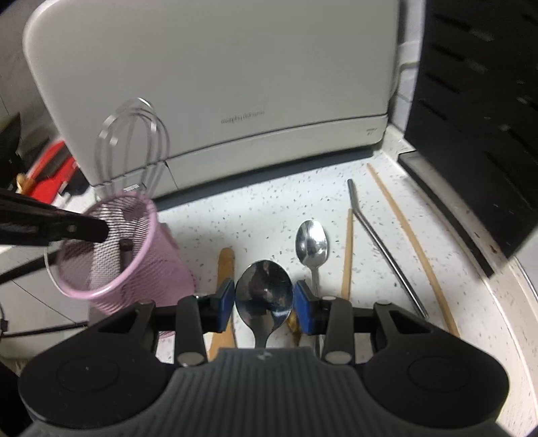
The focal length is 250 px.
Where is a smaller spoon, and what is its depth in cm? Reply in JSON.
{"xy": [311, 242], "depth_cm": 23.3}
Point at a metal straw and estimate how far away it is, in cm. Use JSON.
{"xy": [380, 246], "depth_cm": 22.9}
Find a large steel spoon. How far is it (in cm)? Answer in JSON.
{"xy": [264, 285], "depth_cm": 14.1}
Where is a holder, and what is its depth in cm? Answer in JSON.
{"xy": [157, 269], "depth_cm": 15.1}
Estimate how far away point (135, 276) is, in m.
0.131
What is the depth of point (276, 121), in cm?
25.2
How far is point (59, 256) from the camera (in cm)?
14.0
